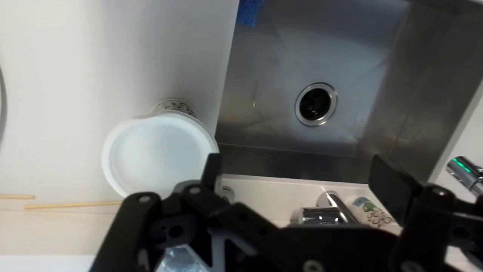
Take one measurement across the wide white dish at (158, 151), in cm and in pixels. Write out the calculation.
Real size ≈ 15.2 cm
Edge pixels: (102, 168), (216, 144)
Apparent size = √((216 - 102)² + (168 - 144)²) = 116 px
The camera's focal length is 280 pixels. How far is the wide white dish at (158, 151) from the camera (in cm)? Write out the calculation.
Depth = focal length · real size / apparent size = 280 · 15.2 / 116 = 36.7 cm
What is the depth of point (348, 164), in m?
0.816
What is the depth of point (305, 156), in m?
0.794
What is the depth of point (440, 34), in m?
0.715
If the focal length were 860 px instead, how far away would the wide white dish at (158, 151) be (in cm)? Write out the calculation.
Depth = focal length · real size / apparent size = 860 · 15.2 / 116 = 112.7 cm
